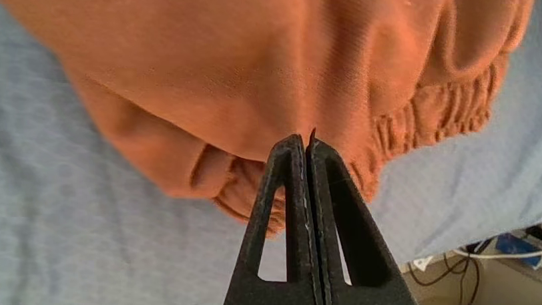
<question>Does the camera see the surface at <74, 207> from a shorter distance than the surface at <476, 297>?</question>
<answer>Yes</answer>
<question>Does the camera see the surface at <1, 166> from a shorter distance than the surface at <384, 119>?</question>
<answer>Yes</answer>
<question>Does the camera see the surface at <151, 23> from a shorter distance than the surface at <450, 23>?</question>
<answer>Yes</answer>
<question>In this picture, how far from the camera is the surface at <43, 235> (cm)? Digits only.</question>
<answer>16.8</answer>
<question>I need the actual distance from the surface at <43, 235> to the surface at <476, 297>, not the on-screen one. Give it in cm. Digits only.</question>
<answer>151.7</answer>
